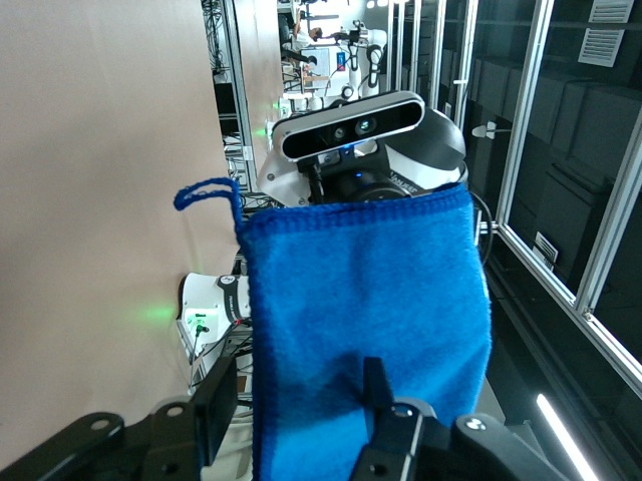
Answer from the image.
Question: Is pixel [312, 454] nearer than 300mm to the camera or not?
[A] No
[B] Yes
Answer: B

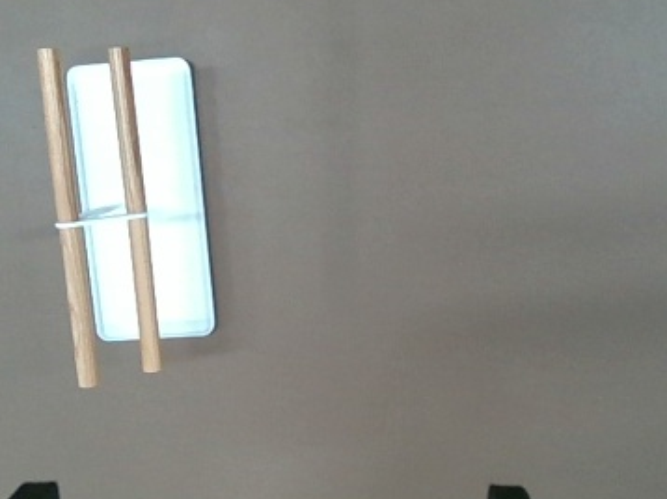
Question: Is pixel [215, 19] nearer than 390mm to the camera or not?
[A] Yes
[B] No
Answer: B

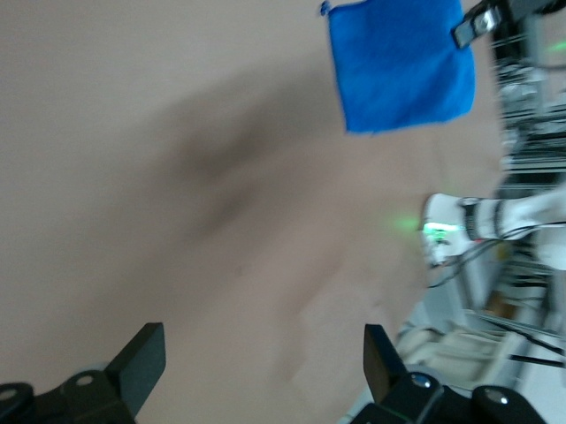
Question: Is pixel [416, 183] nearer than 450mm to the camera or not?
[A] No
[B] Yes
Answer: A

